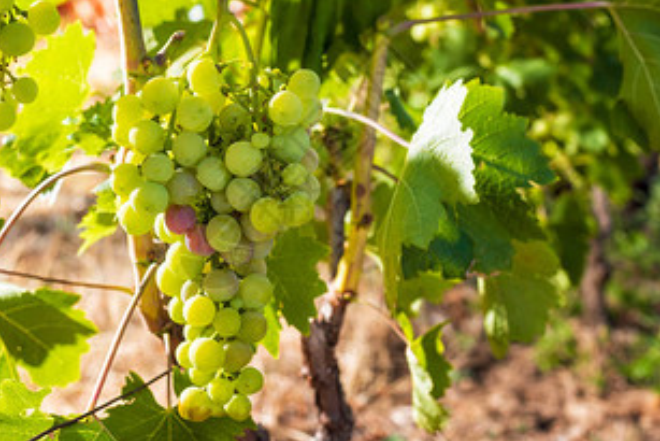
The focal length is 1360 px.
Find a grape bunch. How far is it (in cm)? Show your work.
Pixel: (216, 209)
Edges: (211, 416), (216, 67)
Span in pixels = √((216 − 211)² + (416 − 67)²) = 349 px
True span ≈ 18.4 cm
Distance from the camera = focal length × true span ÷ span in pixels = 1360 × 18.4 ÷ 349 = 71.7 cm
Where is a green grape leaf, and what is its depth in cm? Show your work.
Pixel: (428, 183)
Edges: (388, 302), (463, 84)
Span in pixels = √((463 − 388)² + (302 − 84)²) = 231 px
True span ≈ 13.1 cm
Distance from the camera = focal length × true span ÷ span in pixels = 1360 × 13.1 ÷ 231 = 77.1 cm
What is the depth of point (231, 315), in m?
0.727
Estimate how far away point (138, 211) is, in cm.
69.6
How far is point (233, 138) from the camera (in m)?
0.716
